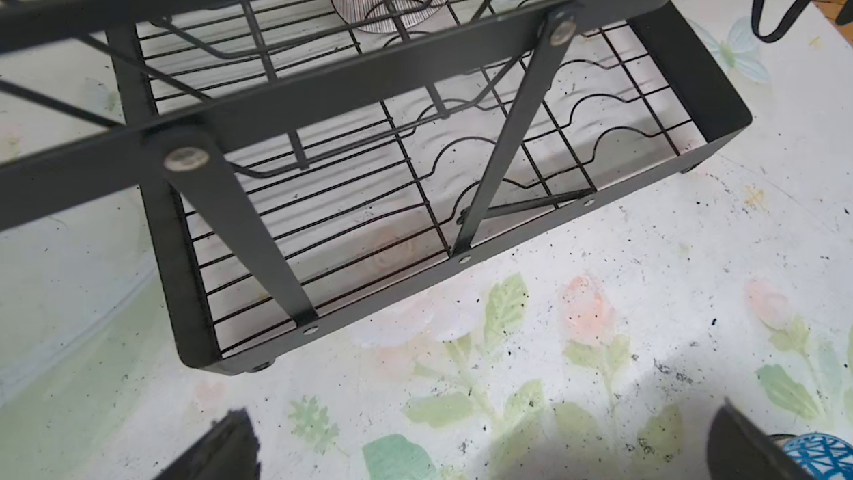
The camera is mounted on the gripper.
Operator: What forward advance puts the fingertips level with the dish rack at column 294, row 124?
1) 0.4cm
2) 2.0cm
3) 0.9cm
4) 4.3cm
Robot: 4)
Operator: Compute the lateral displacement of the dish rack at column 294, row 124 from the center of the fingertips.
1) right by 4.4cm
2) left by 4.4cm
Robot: 2)
